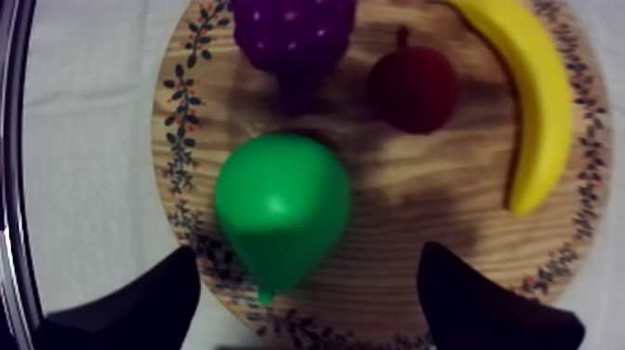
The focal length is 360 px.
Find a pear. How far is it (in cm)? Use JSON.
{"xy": [282, 207], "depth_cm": 14.5}
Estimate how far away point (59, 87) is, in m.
0.205
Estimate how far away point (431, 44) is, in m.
0.201
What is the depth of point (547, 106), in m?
0.169
